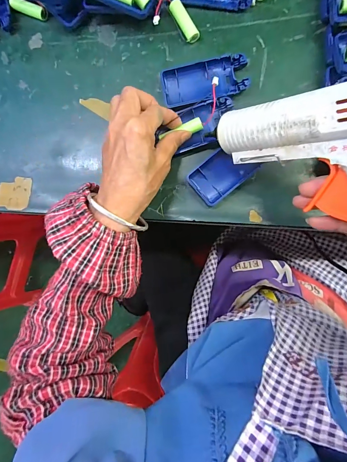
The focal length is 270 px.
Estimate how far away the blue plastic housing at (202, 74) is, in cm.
31.3
